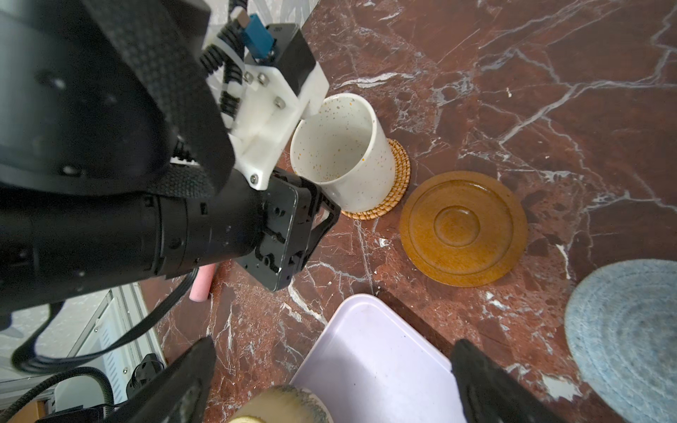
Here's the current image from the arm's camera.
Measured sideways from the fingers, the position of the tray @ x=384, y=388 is 2 in right.
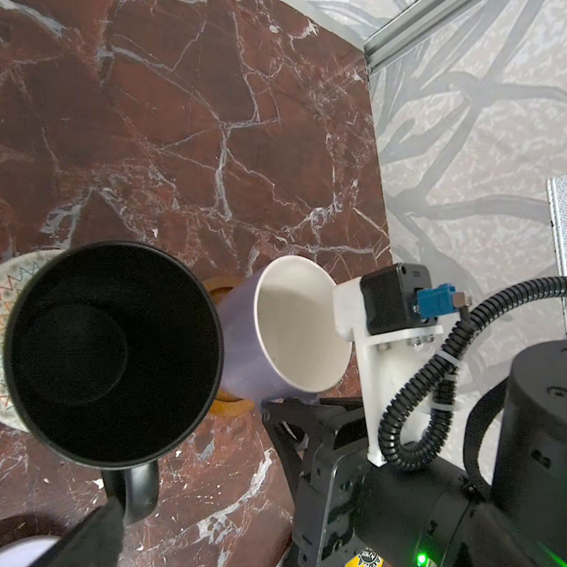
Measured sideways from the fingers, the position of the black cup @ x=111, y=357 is 5 in left.
